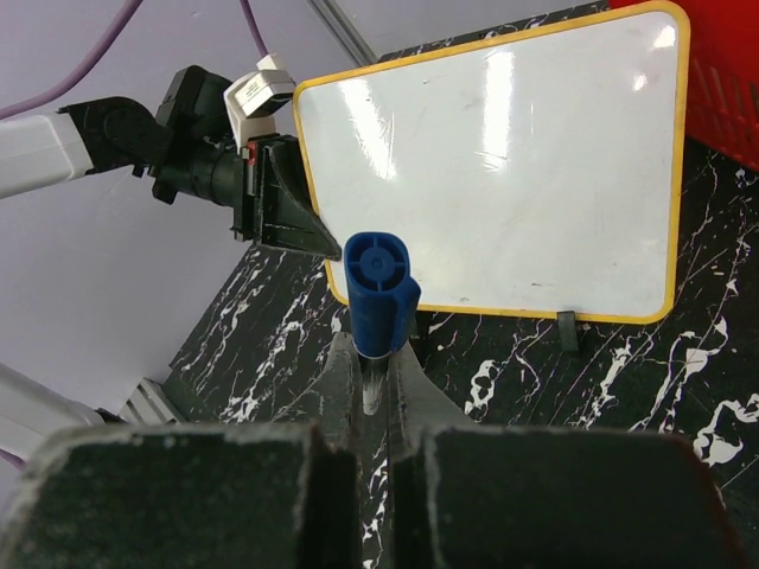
To grab the red basket seen at (724, 80), should the gripper move toward the right or left side of the image?
a. right
b. left
Answer:
a. right
Suppose the lens faces south horizontally: is the red basket seen at (724, 80) more to the west or east of the image centre?
a. east
b. west
Answer:
b. west
